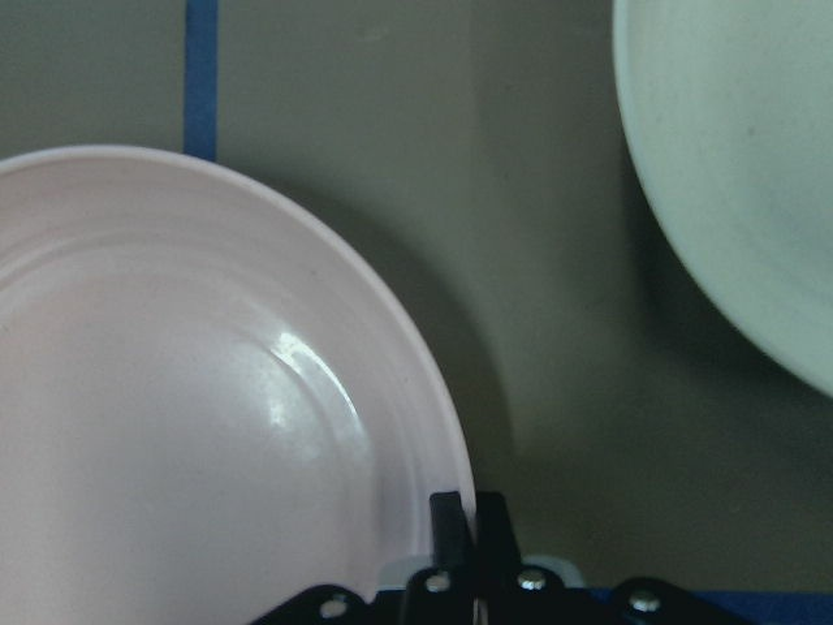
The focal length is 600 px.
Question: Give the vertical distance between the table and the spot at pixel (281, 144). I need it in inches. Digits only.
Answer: 0.0

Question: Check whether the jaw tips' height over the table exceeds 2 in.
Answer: No.

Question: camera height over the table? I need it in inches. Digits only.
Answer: 7.4

